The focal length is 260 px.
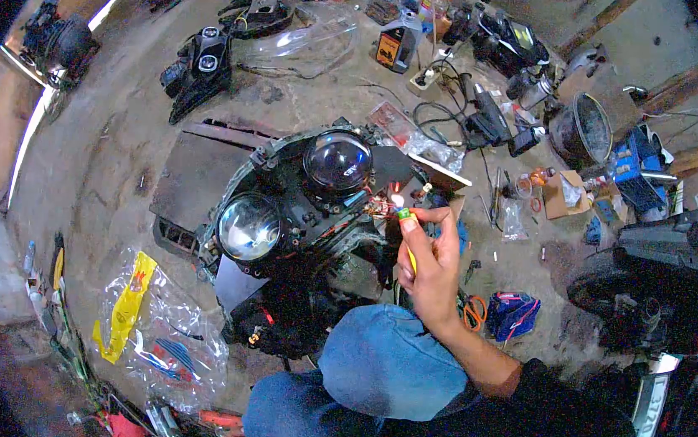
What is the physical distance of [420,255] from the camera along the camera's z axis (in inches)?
10.14

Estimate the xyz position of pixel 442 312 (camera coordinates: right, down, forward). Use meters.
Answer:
(0.101, 0.102, 0.253)

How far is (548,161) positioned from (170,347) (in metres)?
1.395

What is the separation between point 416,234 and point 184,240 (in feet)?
1.188

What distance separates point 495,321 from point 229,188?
2.491ft

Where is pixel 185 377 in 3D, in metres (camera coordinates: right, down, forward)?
(-0.476, 0.455, 0.518)

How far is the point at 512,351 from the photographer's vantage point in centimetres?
64.4

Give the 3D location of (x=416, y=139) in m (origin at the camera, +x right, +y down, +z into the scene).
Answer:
(0.195, -0.229, 0.700)

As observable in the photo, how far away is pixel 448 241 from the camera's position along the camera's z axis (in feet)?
0.893

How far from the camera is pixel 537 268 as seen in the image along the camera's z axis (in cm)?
69.7

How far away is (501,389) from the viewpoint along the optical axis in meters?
0.266

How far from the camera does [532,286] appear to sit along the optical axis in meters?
0.688

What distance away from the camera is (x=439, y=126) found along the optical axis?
2.374 feet

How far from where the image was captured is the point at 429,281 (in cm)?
24.9

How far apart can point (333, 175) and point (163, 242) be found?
13.66 inches

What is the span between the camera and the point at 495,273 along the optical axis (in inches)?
27.04
